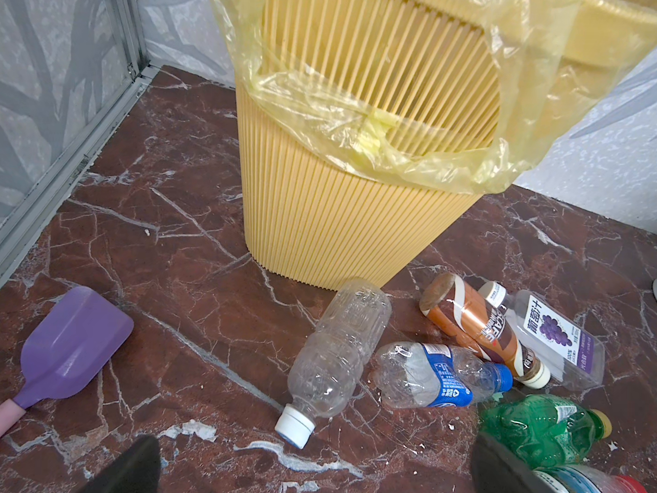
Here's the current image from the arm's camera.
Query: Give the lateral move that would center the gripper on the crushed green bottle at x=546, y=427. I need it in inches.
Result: 9.7 in to the right to line up with the crushed green bottle at x=546, y=427.
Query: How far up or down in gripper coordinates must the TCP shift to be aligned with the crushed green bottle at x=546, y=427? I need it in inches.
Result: For the arm to point straight at the crushed green bottle at x=546, y=427, its up/down shift in the tool frame is 7.6 in down.
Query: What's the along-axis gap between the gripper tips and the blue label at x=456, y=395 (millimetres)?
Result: About 167 mm along the axis.
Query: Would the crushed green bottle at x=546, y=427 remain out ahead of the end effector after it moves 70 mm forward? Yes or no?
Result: yes
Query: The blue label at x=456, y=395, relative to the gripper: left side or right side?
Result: Pretty sure it's right.
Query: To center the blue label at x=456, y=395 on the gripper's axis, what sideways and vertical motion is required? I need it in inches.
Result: To line the gripper up with the blue label at x=456, y=395 in its own frame, it should move 5.7 in to the right and 6.0 in down.
